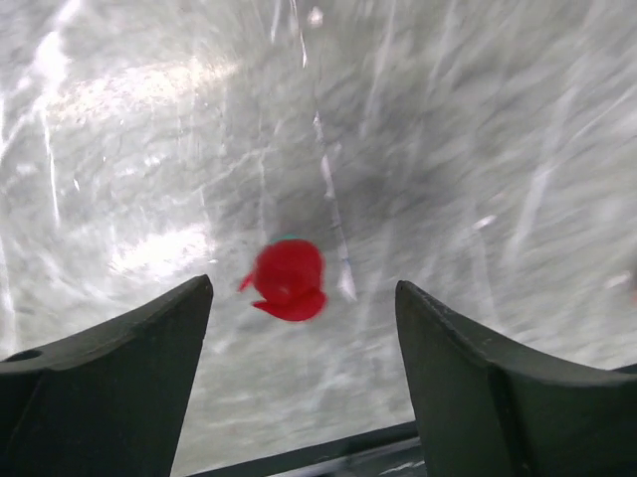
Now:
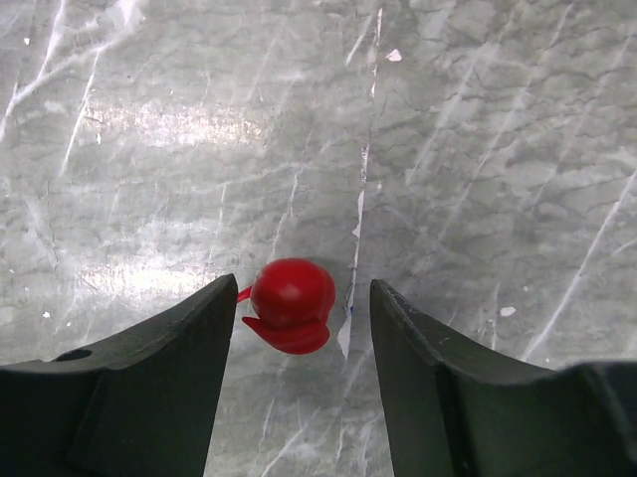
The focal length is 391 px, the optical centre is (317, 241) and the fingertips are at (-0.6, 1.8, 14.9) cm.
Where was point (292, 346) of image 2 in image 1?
[299, 316]
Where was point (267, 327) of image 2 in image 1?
[274, 306]
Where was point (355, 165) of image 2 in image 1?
[311, 134]
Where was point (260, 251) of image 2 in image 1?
[251, 237]
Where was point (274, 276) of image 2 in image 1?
[266, 265]
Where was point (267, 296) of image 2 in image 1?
[265, 284]
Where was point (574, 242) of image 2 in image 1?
[536, 141]
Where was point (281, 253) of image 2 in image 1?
[270, 233]
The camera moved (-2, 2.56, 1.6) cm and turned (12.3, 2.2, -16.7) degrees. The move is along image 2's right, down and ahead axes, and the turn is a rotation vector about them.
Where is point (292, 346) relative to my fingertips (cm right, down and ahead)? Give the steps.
Match in image 1: (299, 316)
Lens distortion: small
With the camera's turn undone = (299, 316) rotated by (-12.3, -2.2, 16.7) degrees = (247, 396)
Parallax in y = 396 - 346 = 50 px
Pixels from centre = 396 - 241 = 155 px
Depth = (focal length × move down - pixels from centre × move ahead) / parallax = (391 × 2.56 - 155 × 1.6) / 50 = (1000.96 - 248) / 50 = 752.96 / 50 = 15.1 cm
Right of the camera = (x - centre x) × depth / focal length = (292 - 317) × 15.1 / 391 = -1.0 cm
Down from the camera = (y - centre y) × depth / focal length = (346 - 241) × 15.1 / 391 = 4.1 cm
From the fingertips = (right, down, depth) - fingertips = (-1.0, 4.1, 15.1) - (-0.6, 1.8, 14.9) = (-0.4, 2.3, 0.2) cm
Between the fingers? maybe
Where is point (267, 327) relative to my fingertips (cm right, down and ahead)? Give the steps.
Match in image 1: (274, 306)
Lens distortion: small
With the camera's turn undone = (274, 306) rotated by (-12.3, -2.2, 16.7) degrees = (225, 377)
Parallax in y = 377 - 327 = 50 px
Pixels from centre = 377 - 241 = 136 px
Depth = (focal length × move down - pixels from centre × move ahead) / parallax = (391 × 2.56 - 136 × 1.6) / 50 = (1000.96 - 217.6) / 50 = 783.36 / 50 = 15.7 cm
Right of the camera = (x - centre x) × depth / focal length = (267 - 317) × 15.7 / 391 = -2.0 cm
Down from the camera = (y - centre y) × depth / focal length = (327 - 241) × 15.7 / 391 = 3.5 cm
From the fingertips = (right, down, depth) - fingertips = (-2.0, 3.5, 15.7) - (-0.6, 1.8, 14.9) = (-1.4, 1.7, 0.8) cm
Between the fingers? maybe
